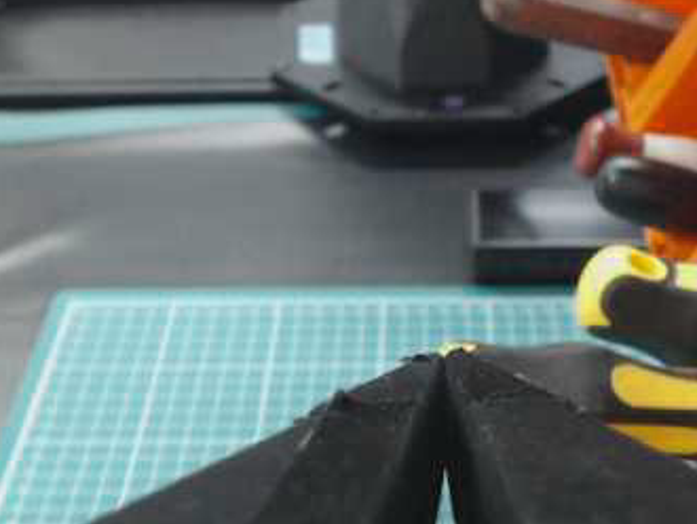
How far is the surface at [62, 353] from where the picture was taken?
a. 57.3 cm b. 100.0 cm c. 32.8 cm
a

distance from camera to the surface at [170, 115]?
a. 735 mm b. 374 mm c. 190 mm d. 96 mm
a

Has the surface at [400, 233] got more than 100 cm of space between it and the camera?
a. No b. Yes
a

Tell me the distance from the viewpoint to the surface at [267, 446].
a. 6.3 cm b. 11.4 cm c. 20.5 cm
b

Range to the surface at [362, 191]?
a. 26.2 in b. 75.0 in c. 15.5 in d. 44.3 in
a

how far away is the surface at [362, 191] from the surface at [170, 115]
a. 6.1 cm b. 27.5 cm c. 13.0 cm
c

